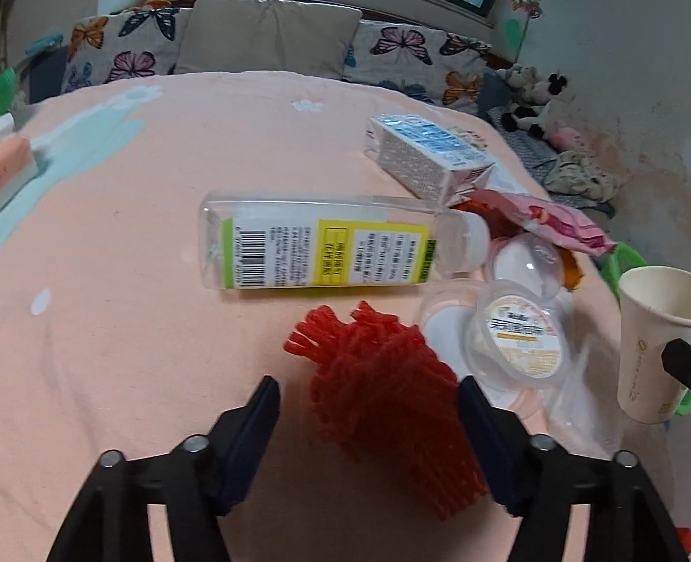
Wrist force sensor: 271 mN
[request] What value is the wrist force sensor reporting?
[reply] The wrist force sensor is reporting 271 mN.
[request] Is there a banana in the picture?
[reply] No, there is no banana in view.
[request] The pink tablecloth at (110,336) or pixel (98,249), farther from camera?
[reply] Pixel (98,249).
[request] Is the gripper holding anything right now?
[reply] The gripper's fingers are open and don't appear to be holding anything.
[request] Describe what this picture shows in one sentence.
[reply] A gripper's two dark fingers reach over a pink cloth-covered surface with a red stringy bundle, a clear bottle, small plastic cups, a carton and a paper cup, with cushions and soft toys in the background.
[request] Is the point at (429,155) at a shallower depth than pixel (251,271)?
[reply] No.
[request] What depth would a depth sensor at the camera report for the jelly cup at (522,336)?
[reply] 0.162 m.
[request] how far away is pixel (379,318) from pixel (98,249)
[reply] 0.188 m.
